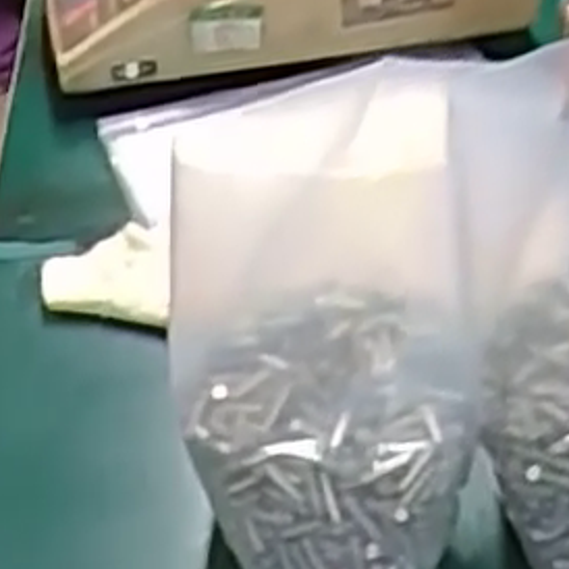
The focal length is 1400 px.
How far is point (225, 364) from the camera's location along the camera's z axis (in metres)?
0.592

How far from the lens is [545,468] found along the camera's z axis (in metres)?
0.559

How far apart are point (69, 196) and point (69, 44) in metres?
0.119

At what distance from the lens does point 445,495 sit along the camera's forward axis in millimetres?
573

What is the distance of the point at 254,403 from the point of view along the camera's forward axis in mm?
567

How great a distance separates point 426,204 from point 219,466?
5.37 inches

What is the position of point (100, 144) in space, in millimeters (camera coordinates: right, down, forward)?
(-121, -92, 917)

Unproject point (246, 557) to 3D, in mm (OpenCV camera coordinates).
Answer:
(-16, 113, 575)

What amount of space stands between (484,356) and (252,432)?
106 mm

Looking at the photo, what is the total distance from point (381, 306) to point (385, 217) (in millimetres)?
53

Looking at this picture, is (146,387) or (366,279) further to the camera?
(146,387)

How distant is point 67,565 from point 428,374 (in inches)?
7.41

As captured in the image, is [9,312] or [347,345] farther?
[9,312]

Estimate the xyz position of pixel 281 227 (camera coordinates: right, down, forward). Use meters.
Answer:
(-0.001, -0.023, 0.568)

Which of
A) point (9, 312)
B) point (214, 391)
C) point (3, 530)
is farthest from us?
point (9, 312)

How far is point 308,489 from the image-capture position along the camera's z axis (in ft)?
1.818

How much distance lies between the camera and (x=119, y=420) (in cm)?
69.7

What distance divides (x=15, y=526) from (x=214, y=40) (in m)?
0.380

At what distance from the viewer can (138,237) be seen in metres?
0.783

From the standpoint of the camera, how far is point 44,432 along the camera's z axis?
712mm

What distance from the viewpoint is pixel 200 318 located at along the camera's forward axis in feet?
1.988

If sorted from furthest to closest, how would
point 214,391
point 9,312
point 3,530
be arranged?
point 9,312 → point 3,530 → point 214,391
